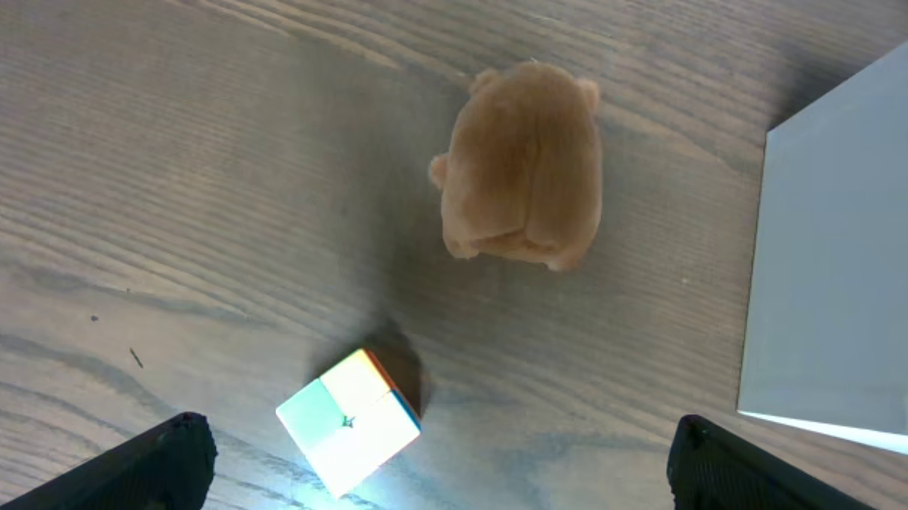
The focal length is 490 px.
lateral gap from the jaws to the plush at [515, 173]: 38 mm to the right
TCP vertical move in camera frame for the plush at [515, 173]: Up
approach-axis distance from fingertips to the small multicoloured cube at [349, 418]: 100 mm
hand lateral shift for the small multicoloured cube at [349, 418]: 39 mm to the left
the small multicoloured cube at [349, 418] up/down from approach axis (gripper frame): 88 mm down
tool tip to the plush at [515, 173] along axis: 153 mm
